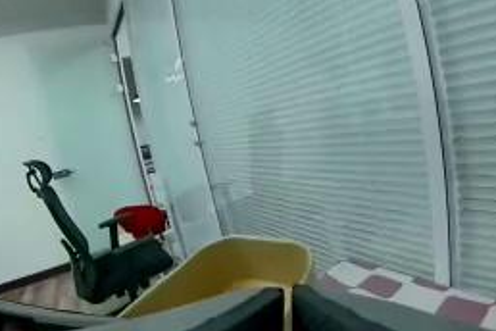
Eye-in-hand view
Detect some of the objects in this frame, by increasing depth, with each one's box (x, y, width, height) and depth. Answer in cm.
- black office chair: [25, 160, 150, 144], 136.9 cm
- red chair: [115, 204, 54, 35], 191.7 cm

